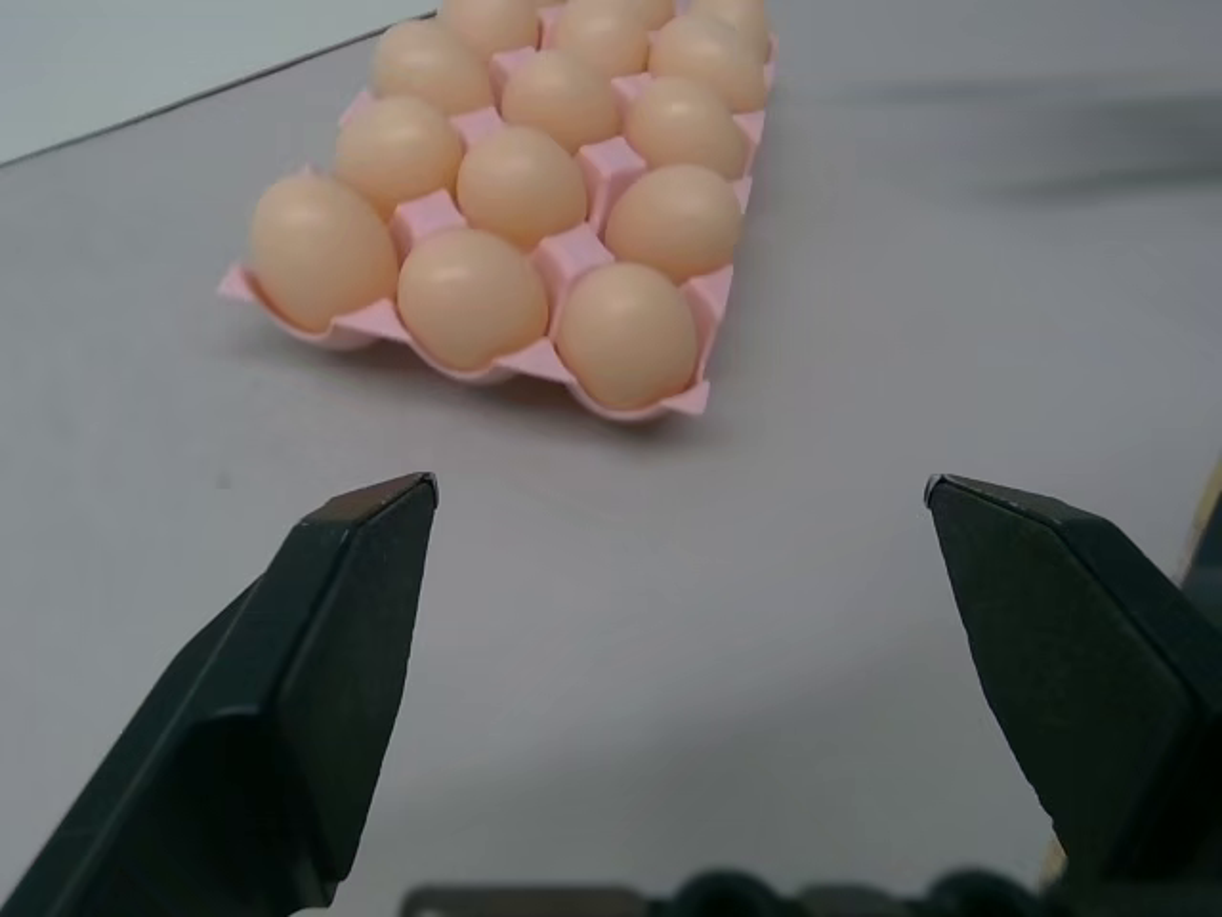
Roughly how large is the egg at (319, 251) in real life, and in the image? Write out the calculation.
True span ≈ 3.8 cm
Endpoints: (285, 180), (349, 311)
Apparent span = √((349 − 285)² + (311 − 180)²) = 146 px
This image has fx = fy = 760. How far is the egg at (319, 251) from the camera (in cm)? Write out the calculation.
Depth = focal length × true span / apparent span = 760 × 3.8 / 146 = 19.8 cm
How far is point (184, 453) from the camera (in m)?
0.20
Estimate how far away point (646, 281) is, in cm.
20.0
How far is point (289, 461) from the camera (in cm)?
20.2
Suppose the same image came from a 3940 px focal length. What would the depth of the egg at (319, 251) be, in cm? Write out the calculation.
Depth = focal length × true span / apparent span = 3940 × 3.8 / 146 = 102.5 cm
